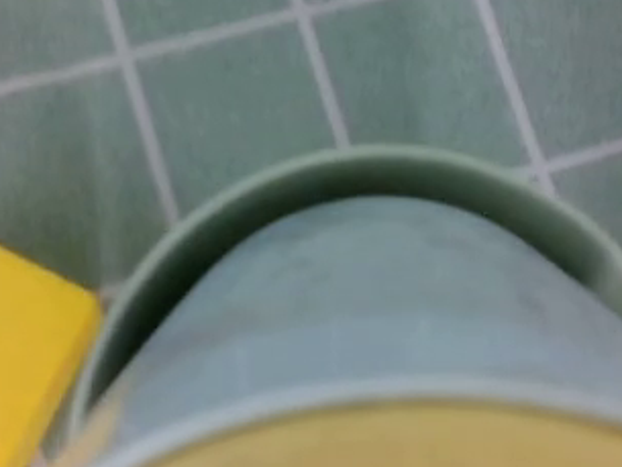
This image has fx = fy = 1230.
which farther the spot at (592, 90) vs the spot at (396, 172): the spot at (592, 90)
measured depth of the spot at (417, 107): 11.5 inches
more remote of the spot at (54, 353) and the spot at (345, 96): the spot at (345, 96)
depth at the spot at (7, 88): 10.8 inches
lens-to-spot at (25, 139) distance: 10.8 inches
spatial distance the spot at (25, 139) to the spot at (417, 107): 3.6 inches
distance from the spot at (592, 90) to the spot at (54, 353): 5.8 inches
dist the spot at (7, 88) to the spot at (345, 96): 3.1 inches
